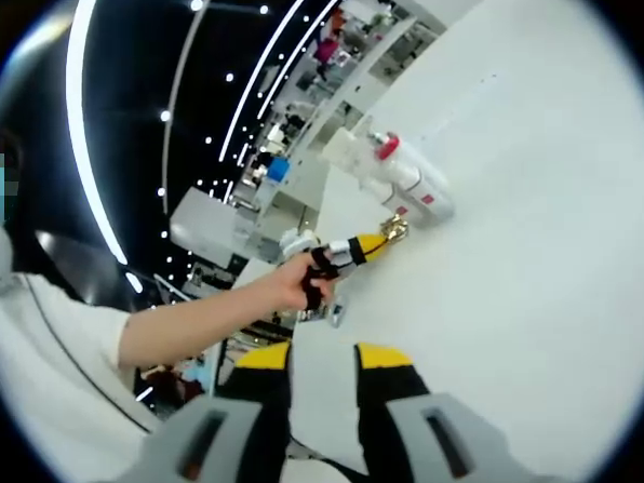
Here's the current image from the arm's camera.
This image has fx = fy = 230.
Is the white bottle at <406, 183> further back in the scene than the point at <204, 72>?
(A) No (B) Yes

A

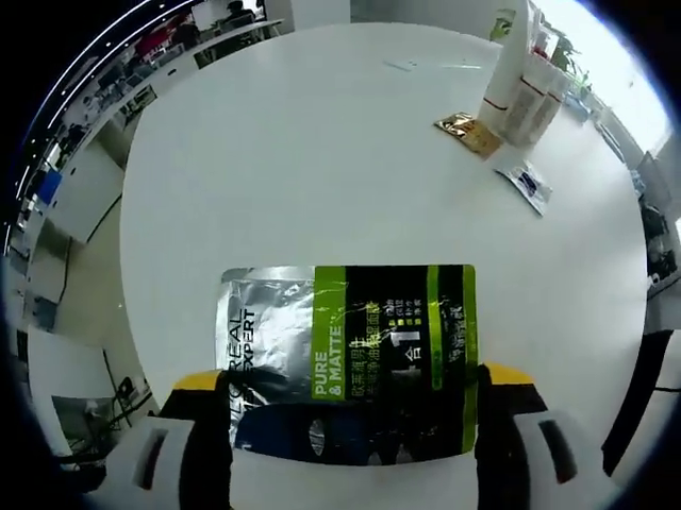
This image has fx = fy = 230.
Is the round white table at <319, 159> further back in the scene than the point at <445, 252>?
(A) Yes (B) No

A

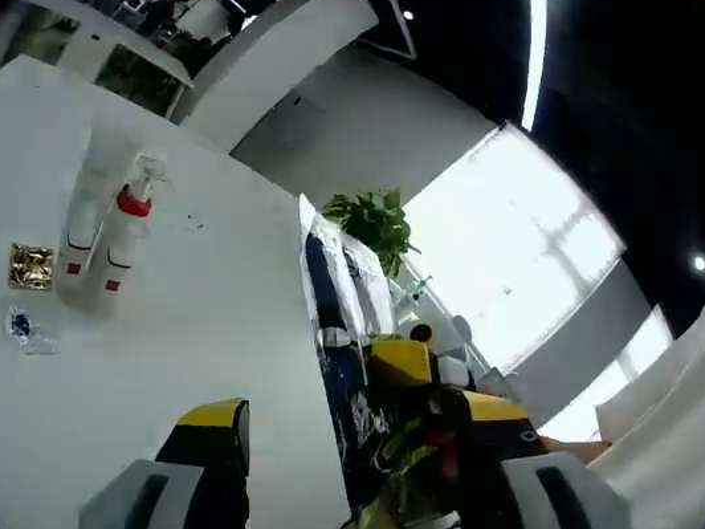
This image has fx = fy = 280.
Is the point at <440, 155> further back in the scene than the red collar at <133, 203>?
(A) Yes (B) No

A

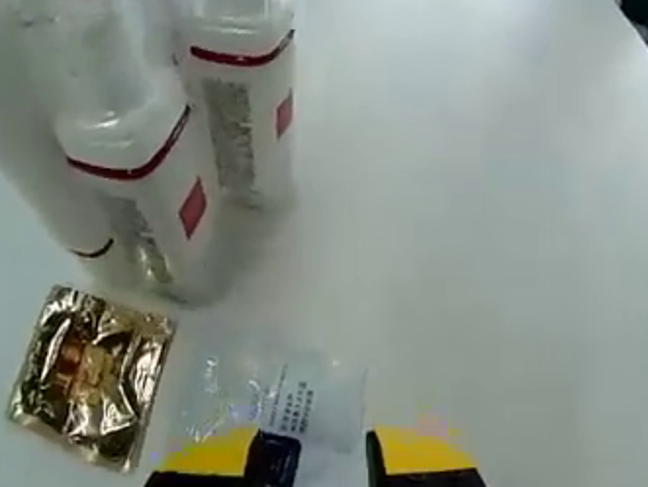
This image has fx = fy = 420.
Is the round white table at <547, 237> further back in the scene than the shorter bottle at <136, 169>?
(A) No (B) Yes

B

